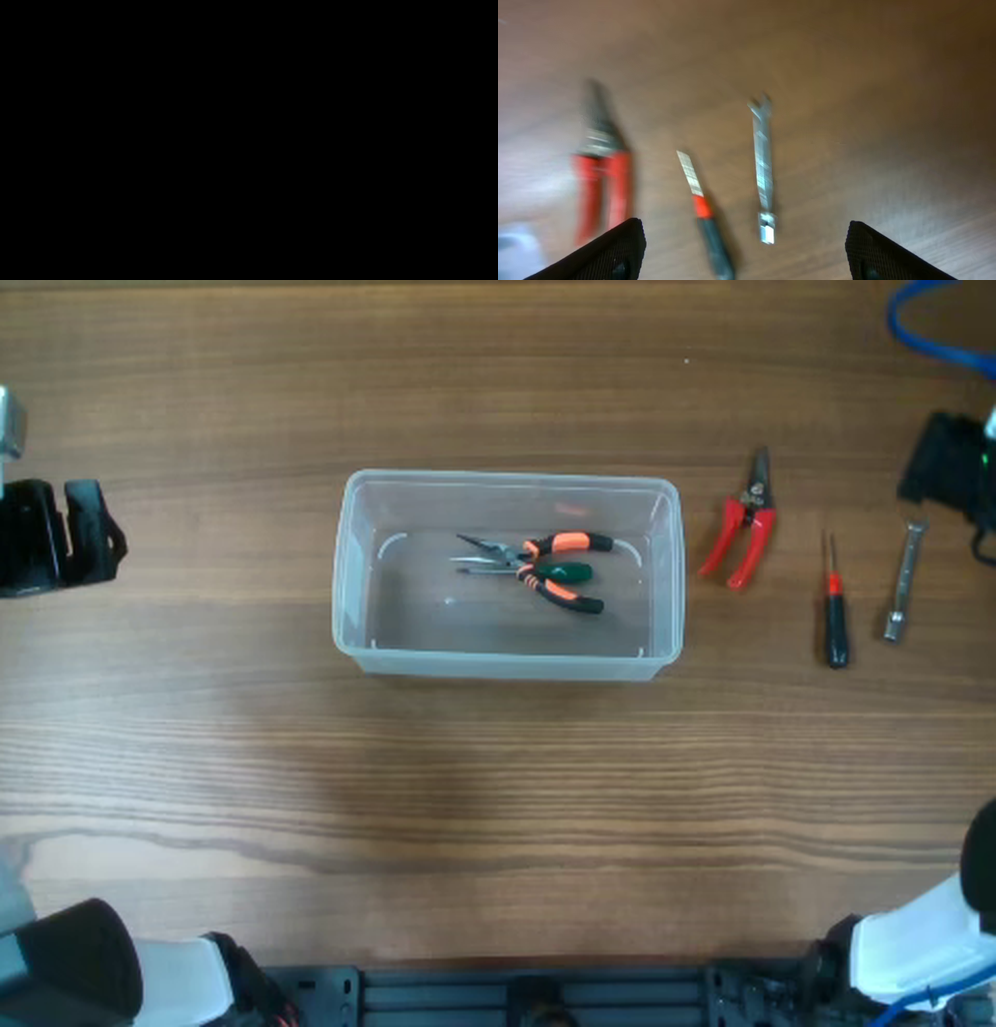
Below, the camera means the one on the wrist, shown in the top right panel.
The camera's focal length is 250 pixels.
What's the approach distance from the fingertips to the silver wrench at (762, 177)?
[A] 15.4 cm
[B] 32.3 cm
[A]
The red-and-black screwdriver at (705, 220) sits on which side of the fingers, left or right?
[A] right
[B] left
[B]
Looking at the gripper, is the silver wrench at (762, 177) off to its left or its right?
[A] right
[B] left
[A]
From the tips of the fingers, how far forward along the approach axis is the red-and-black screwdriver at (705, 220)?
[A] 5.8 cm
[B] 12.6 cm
[B]
